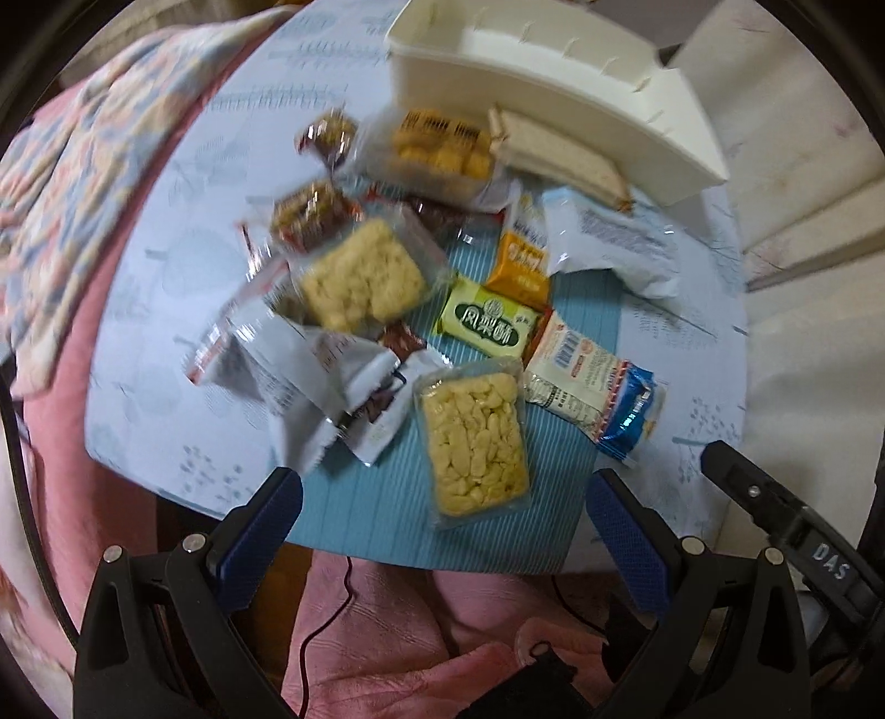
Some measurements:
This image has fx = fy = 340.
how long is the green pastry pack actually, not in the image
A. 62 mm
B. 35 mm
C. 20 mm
A. 62 mm
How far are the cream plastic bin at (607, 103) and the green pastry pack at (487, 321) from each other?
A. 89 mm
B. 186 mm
B. 186 mm
